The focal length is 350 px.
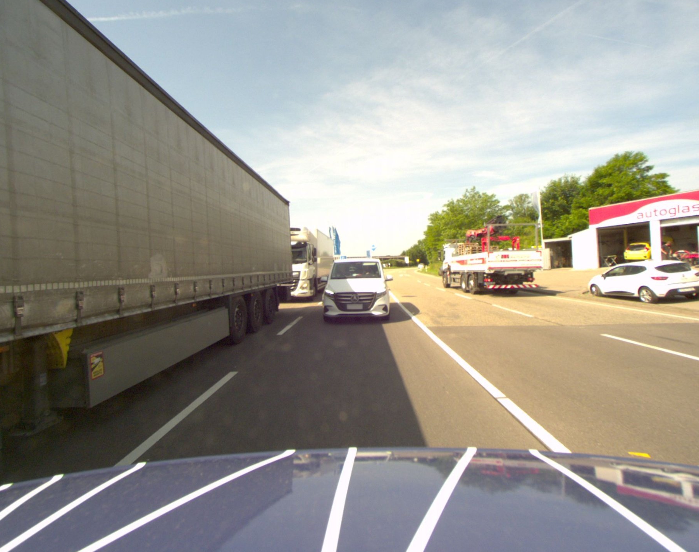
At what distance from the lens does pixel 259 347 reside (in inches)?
304

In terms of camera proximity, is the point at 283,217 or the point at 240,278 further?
the point at 283,217

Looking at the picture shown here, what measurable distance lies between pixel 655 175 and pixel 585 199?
6022 millimetres

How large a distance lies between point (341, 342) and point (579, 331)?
579cm

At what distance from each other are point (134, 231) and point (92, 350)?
1484mm

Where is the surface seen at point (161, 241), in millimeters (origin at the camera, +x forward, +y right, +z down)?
(4561, -2430, -442)

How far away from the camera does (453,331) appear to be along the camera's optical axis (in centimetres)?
886

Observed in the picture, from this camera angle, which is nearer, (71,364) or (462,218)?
(71,364)

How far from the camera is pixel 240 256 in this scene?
755 cm

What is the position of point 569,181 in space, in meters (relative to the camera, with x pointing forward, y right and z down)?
(40.94, 25.74, -11.05)

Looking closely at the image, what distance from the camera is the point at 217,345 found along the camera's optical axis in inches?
248

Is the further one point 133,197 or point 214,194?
point 214,194

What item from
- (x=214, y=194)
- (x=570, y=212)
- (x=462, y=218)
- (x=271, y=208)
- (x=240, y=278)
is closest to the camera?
(x=214, y=194)

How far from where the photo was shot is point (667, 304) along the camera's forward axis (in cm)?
1216

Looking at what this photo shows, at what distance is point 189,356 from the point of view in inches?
208

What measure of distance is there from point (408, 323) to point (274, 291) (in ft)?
13.4

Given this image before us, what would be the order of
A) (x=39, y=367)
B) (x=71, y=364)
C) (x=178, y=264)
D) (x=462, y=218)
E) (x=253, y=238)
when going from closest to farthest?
(x=39, y=367), (x=71, y=364), (x=178, y=264), (x=253, y=238), (x=462, y=218)

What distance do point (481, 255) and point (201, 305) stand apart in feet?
46.4

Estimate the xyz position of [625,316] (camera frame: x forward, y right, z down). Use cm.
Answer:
(1045, 823, 122)

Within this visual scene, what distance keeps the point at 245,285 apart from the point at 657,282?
1330 cm

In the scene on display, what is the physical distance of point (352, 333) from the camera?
881 cm

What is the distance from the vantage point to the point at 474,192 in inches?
2080

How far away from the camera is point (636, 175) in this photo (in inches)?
1296
